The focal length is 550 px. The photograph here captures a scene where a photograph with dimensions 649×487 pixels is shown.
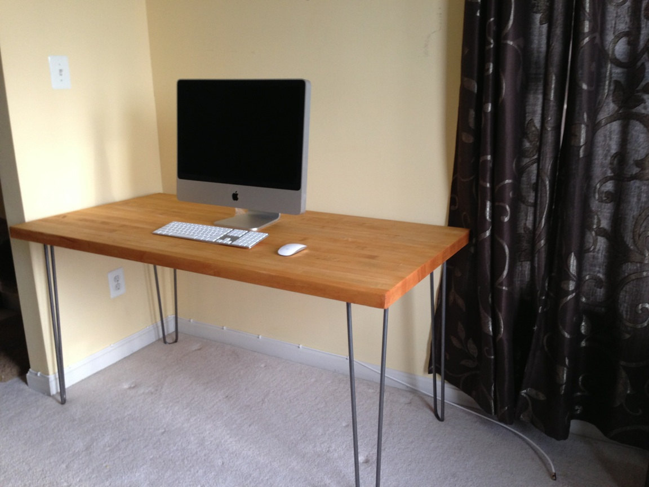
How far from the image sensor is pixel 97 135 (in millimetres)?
2232

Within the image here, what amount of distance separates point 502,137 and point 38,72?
1595mm

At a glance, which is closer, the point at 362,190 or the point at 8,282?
the point at 362,190

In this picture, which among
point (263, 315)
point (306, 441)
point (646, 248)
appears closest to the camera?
point (646, 248)

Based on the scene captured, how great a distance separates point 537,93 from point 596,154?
0.25 meters

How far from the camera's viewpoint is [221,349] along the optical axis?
8.35ft

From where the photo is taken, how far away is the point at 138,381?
2271mm

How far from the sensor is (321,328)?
233 cm

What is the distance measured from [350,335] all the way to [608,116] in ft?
3.16

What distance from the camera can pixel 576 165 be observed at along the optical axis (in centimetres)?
158

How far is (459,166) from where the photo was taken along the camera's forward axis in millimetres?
1818

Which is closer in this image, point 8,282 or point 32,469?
point 32,469

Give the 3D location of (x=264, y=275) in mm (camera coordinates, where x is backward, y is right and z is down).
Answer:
(-1456, -157, 85)

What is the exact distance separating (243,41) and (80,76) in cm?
63

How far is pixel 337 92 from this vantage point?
2.04 meters

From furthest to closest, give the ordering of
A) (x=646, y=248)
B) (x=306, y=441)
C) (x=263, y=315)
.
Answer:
(x=263, y=315) → (x=306, y=441) → (x=646, y=248)

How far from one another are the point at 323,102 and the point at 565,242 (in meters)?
0.99

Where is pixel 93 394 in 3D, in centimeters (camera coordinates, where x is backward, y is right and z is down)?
(-218, -91, 59)

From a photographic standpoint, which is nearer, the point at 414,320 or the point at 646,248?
the point at 646,248

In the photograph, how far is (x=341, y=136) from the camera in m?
2.08

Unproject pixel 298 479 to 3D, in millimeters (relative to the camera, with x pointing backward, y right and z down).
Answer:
(-1712, -81, 727)

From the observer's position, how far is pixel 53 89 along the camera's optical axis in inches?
79.5

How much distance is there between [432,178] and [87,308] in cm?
148
